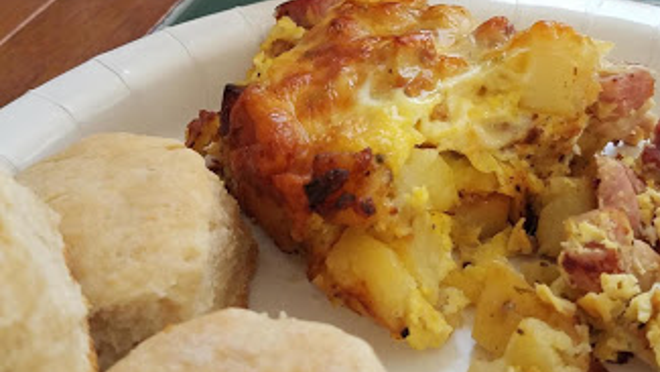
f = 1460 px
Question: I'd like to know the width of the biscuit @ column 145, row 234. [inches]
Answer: 2.0 in or so.

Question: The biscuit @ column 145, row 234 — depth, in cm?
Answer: Maybe 34.2 cm.

